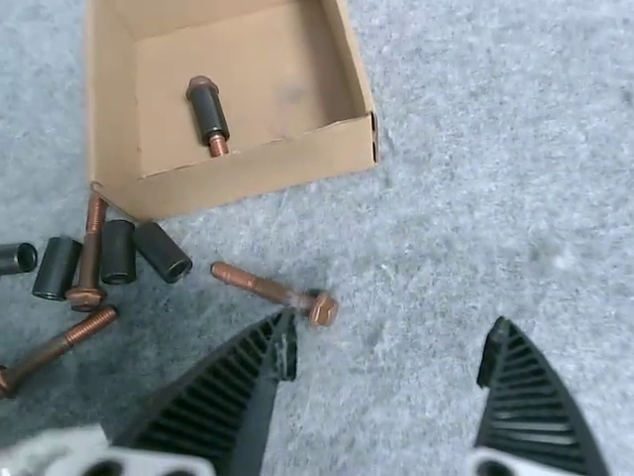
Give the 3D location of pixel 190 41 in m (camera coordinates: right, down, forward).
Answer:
(-0.099, -0.142, 0.322)

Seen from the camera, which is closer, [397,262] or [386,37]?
[397,262]

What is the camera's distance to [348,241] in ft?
0.84

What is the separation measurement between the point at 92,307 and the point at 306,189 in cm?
14.0

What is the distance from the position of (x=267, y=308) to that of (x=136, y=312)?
76 mm

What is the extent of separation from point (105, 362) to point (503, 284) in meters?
0.22

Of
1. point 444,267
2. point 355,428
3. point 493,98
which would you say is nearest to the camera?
point 355,428

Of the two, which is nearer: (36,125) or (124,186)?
(124,186)

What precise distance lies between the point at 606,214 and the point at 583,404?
0.10 metres

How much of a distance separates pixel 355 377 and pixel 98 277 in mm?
157

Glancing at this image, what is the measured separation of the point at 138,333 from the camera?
0.813 feet

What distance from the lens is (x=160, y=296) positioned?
25.5 centimetres

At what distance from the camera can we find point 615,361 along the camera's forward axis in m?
0.21

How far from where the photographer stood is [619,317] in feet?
0.73

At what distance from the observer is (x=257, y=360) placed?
0.326ft

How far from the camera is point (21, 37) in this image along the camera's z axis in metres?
0.34

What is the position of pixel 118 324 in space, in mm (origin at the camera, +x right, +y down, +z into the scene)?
(-118, 48, 252)

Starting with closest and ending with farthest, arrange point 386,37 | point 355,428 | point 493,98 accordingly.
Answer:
point 355,428 → point 493,98 → point 386,37

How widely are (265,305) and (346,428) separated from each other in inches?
2.97

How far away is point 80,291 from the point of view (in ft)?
0.81

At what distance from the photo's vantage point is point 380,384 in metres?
0.22

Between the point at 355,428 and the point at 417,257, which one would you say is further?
the point at 417,257

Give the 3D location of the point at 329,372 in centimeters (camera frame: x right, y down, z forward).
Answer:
(0.0, 6.8, 22.9)
